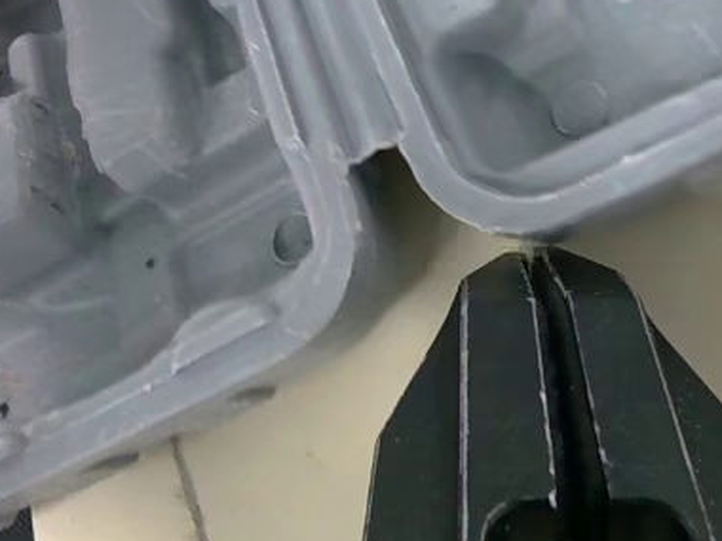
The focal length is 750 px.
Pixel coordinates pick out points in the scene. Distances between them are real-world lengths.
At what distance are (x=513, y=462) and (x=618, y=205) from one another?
1.36 inches

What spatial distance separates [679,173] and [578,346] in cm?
2.3

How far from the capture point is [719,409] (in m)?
0.065

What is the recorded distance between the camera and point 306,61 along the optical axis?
0.102m

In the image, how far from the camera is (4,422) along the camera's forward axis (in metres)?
0.130

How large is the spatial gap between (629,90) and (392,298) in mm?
43

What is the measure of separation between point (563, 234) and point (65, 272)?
8.7 cm

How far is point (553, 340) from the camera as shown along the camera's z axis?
0.079 metres

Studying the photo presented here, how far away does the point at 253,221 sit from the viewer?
0.115 m

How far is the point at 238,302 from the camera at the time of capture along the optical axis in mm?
98

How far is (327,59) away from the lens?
0.102 m

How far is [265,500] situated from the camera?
0.371ft

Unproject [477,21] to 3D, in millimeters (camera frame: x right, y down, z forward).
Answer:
(15, -32, 94)

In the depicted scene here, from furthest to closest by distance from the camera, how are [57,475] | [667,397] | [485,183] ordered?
[57,475] > [485,183] > [667,397]

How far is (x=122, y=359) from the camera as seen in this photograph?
12.4 centimetres

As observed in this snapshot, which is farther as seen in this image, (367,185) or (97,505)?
(97,505)

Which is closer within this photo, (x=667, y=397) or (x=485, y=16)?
(x=667, y=397)

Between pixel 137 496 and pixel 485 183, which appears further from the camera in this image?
pixel 137 496

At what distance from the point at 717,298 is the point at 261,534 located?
7.2 cm

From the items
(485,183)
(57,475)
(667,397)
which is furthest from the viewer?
(57,475)

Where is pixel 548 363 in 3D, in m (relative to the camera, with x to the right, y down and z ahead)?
(0.018, 0.009, 0.070)

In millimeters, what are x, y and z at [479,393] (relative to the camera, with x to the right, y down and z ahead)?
(11, 11, 67)
